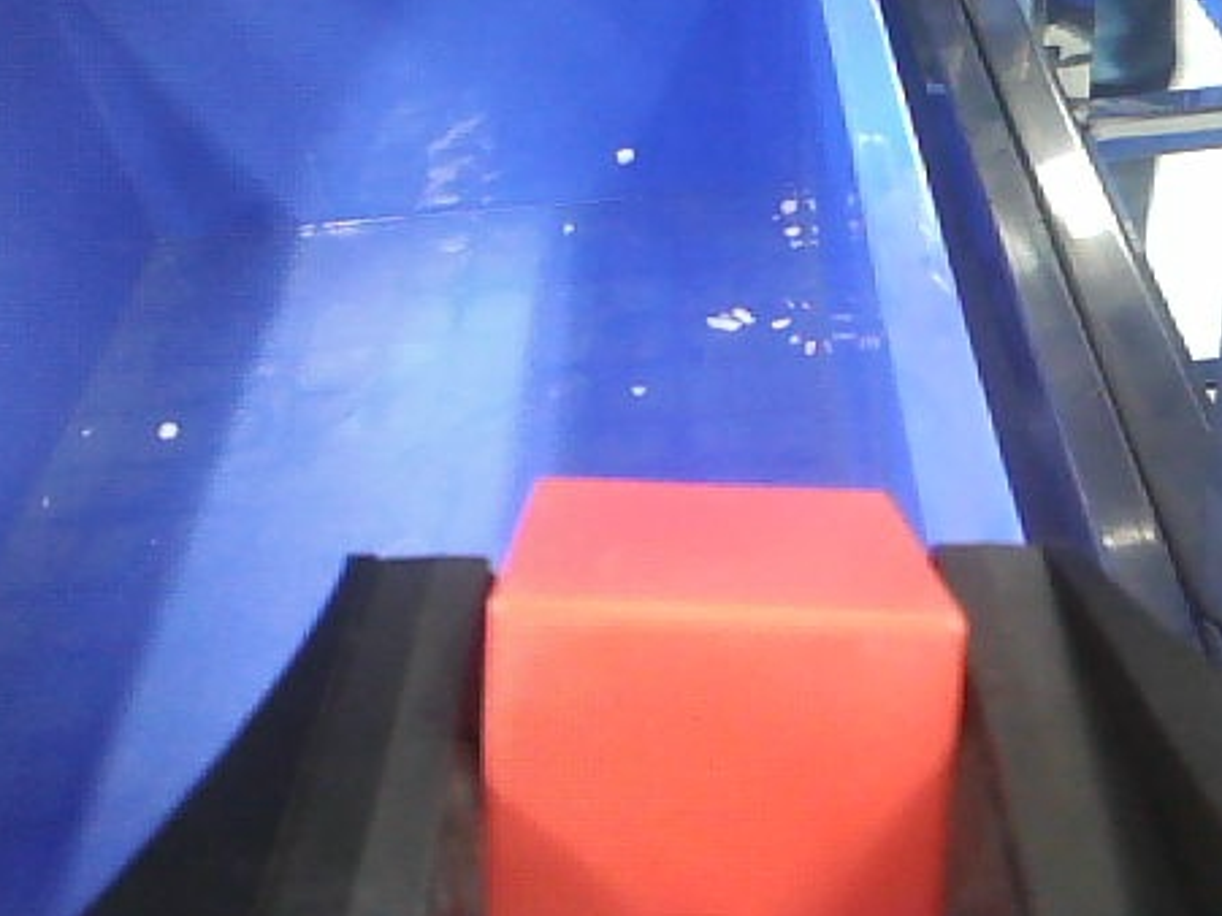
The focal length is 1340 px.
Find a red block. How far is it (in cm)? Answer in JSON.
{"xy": [722, 676], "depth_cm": 9.5}
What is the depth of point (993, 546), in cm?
11.2
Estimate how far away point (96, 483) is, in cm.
51.4
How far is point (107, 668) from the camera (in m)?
0.447
